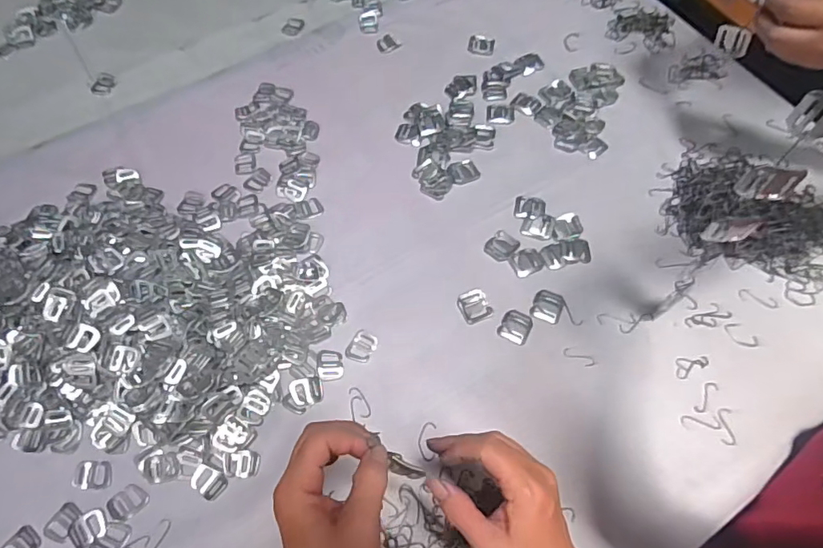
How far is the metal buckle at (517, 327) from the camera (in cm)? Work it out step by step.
Opposite edges: (522, 312), (509, 341)
True size: about 3.4 cm
Size in the image = sqrt((522 - 509)^2 + (341 - 312)^2) = 32 px
Focal length: about 510 px
Distance from the camera = focal length * true size / size in the image = 510 * 3.4 / 32 = 54.2 cm
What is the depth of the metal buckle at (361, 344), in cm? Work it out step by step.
Opposite edges: (370, 333), (353, 361)
True size: about 3.4 cm
Size in the image = sqrt((370 - 353)^2 + (361 - 333)^2) = 33 px
Distance from the camera = focal length * true size / size in the image = 510 * 3.4 / 33 = 52.5 cm
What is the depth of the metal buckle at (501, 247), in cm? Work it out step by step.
Opposite edges: (489, 238), (513, 256)
True size: about 3.5 cm
Size in the image = sqrt((513 - 489)^2 + (256 - 238)^2) = 30 px
Distance from the camera = focal length * true size / size in the image = 510 * 3.5 / 30 = 59.5 cm
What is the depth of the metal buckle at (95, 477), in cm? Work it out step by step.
Opposite edges: (74, 475), (112, 475)
True size: about 3.6 cm
Size in the image = 112 - 74 = 38 px
Distance from the camera = focal length * true size / size in the image = 510 * 3.6 / 38 = 48.3 cm
